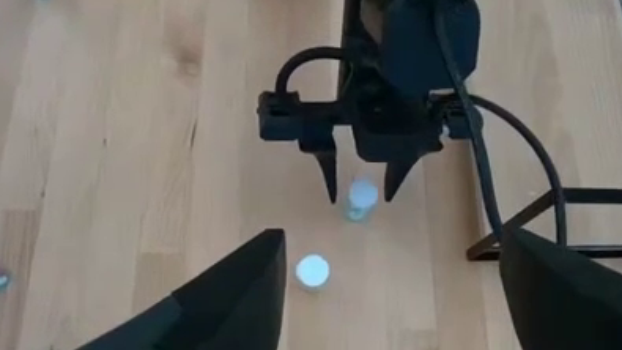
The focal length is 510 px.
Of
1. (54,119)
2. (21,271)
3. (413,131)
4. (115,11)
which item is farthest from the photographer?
(115,11)

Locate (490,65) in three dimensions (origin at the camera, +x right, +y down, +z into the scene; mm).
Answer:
(190, -116, 524)

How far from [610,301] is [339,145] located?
18.48 inches

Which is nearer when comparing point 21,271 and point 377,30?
point 377,30

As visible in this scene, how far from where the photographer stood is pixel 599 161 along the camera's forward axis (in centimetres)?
48.9

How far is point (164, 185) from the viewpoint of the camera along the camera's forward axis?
0.51m

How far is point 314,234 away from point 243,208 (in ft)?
0.24

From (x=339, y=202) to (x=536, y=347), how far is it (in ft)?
1.40

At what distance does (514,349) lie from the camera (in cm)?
47.0

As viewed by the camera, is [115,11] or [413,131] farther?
[115,11]

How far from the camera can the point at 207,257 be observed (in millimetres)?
490

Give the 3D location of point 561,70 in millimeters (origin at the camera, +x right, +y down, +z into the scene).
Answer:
(268, -112, 524)

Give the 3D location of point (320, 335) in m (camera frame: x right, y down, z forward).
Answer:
(0.009, 0.147, 0.470)

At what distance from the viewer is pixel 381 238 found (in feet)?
1.65

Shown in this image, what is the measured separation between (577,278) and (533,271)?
0.035ft

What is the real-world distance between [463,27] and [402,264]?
0.885 ft

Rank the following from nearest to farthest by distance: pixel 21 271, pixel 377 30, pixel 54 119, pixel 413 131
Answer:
1. pixel 377 30
2. pixel 413 131
3. pixel 21 271
4. pixel 54 119

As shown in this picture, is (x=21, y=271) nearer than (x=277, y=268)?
No

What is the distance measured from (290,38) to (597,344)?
0.54 metres

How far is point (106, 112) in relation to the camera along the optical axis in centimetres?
53.7

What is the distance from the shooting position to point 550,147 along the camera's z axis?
49.3 centimetres

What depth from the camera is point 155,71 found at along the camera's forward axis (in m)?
0.56

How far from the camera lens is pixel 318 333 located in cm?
47.0
